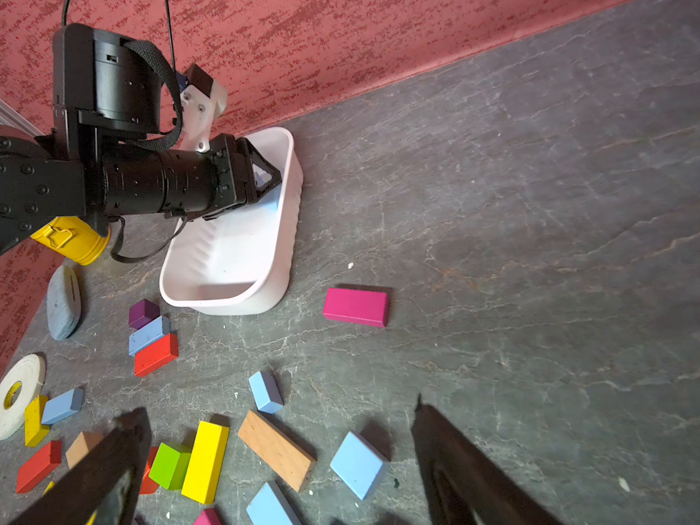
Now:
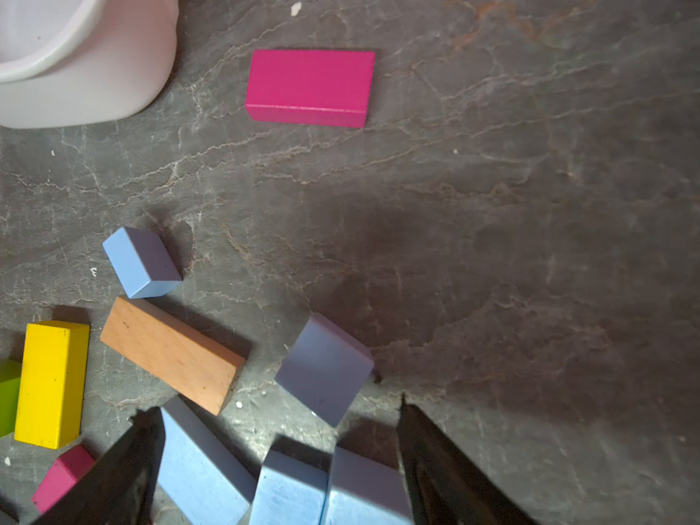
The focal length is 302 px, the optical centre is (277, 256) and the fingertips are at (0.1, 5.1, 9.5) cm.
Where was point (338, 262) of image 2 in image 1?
[371, 404]
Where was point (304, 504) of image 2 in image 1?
out of view
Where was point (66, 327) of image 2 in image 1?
[219, 425]
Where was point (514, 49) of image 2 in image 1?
[463, 293]
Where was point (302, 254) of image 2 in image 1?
[351, 397]
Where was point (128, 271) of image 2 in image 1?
[259, 395]
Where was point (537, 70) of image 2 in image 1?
[477, 304]
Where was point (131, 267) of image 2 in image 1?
[261, 393]
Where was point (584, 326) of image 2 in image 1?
[525, 462]
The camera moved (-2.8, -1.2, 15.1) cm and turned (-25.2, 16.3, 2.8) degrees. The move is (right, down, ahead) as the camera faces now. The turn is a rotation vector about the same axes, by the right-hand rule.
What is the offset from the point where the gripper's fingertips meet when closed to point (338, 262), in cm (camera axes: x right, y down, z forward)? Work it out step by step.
Same point in image 1: (371, 404)
Lens distortion: small
With the camera's turn undone = (371, 404) rotated by (25.2, -16.3, -2.8) degrees = (279, 255)
Shift in x = 279 - 338 = -59 px
Pixels from centre = 279 - 277 = 2 px
Depth = (focal length * move right - pixels from centre * move ahead) / shift = (302 * (-2.8) - 2 * 15.1) / (-59) = (-845.6 - 30.2) / (-59) = -875.8 / (-59) = 14.8 cm
Right of the camera = (x - centre x) * depth / focal length = (338 - 277) * 14.8 / 302 = 3.0 cm
Down from the camera = (y - centre y) * depth / focal length = (262 - 256) * 14.8 / 302 = 0.3 cm
From the fingertips = (right, down, depth) - fingertips = (3.0, 0.3, 14.8) - (0.1, 5.1, 9.5) = (2.9, -4.8, 5.3) cm
Between the fingers? no
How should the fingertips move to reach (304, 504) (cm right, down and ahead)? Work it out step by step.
Same point in image 1: out of view, so can't triangulate
Estimated depth: about 13.2 cm
Right of the camera: about 1.2 cm
Down from the camera: about 10.2 cm
From the fingertips = (right, down, depth) - fingertips = (1.2, 10.2, 13.2) - (0.1, 5.1, 9.5) = (1.1, 5.1, 3.7) cm
Between the fingers? no
